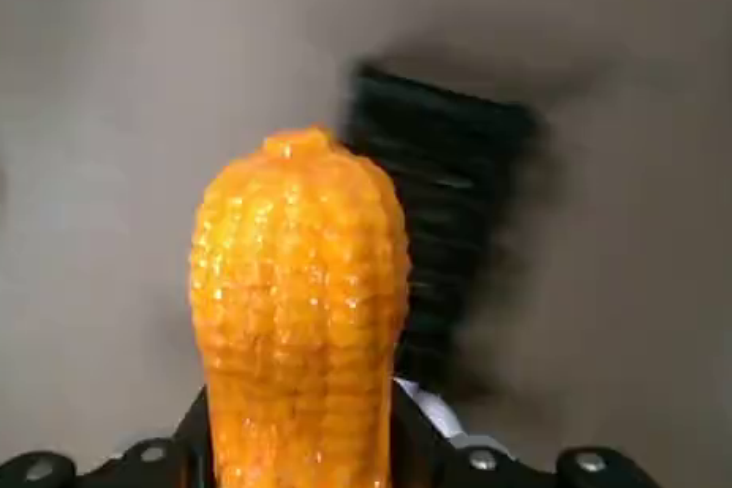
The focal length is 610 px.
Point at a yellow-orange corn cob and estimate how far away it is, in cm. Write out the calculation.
Pixel: (299, 242)
Opposite edges: (198, 342), (394, 342)
Apparent size = 394 - 198 = 196 px
True size ~ 3.8 cm
Depth = focal length * true size / apparent size = 610 * 3.8 / 196 = 11.8 cm
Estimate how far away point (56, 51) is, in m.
0.432
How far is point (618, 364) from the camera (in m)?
0.462
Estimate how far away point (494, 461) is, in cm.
10.4
